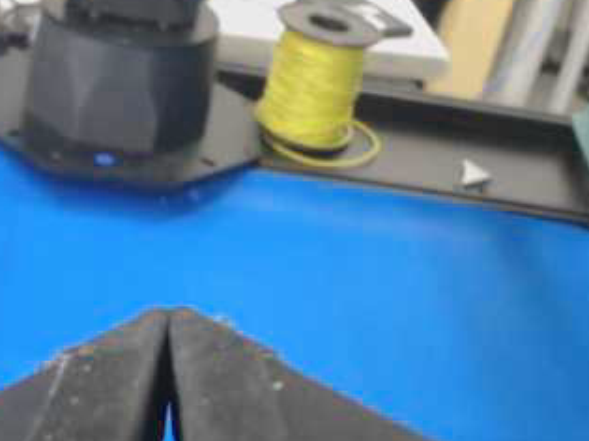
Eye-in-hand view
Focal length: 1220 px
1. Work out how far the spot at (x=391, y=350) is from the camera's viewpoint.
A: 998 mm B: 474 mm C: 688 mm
C
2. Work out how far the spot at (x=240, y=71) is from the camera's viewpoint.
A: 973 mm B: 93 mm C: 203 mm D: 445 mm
A
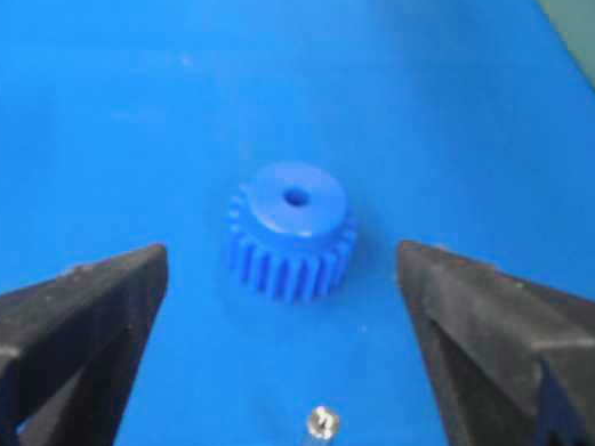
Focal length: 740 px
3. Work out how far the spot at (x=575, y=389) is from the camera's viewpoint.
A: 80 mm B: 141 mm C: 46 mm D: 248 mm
A
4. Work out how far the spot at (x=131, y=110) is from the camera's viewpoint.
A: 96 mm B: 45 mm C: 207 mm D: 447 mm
D
